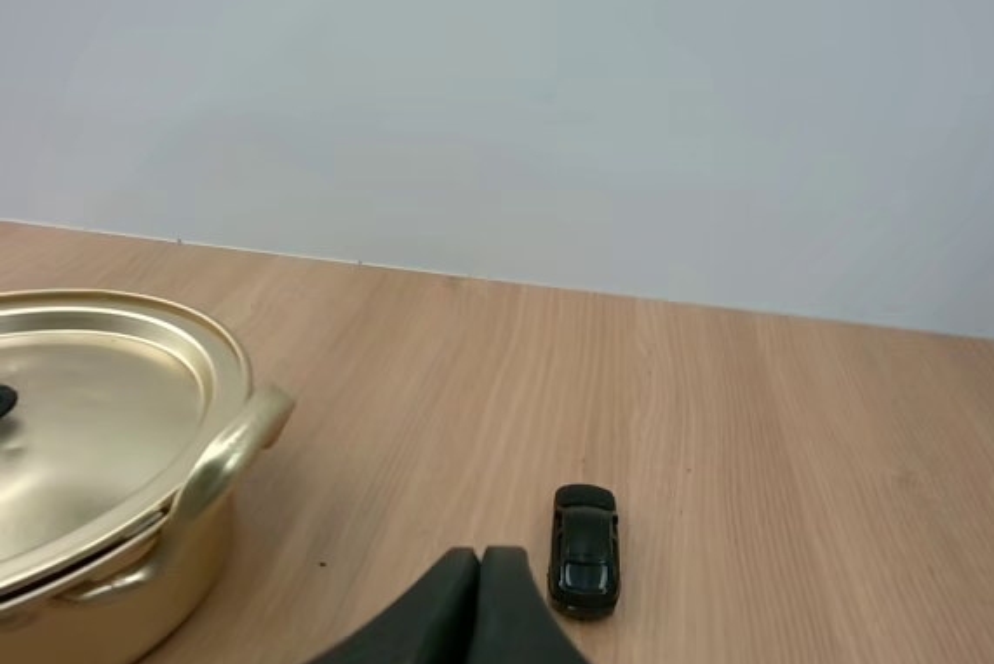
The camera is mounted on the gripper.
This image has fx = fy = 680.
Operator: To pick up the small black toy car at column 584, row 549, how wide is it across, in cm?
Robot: 2.6 cm or so.
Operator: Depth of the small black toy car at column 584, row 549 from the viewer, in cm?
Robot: Roughly 26.0 cm from the viewpoint.
